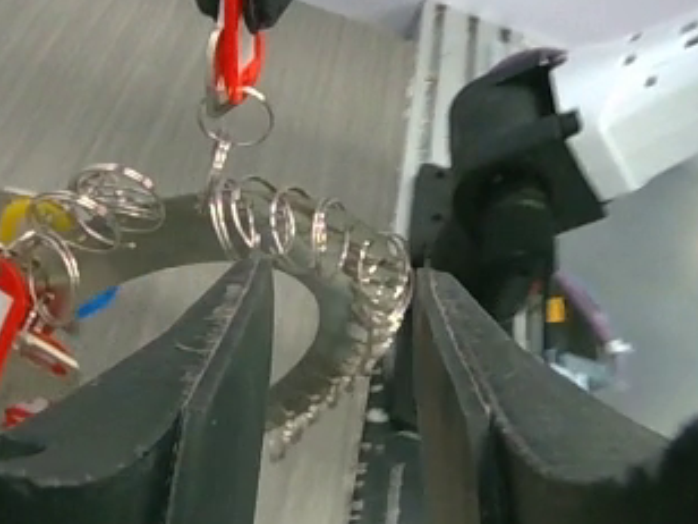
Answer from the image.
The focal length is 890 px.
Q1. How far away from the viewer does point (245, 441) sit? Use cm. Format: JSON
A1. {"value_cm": 11.1}

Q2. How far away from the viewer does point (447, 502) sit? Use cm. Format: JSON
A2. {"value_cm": 9.6}

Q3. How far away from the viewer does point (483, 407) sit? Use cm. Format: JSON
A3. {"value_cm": 8.7}

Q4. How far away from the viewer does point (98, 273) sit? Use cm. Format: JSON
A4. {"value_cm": 22.6}

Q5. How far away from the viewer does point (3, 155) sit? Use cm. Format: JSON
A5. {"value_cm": 48.6}

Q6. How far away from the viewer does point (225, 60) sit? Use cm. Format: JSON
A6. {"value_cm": 18.3}

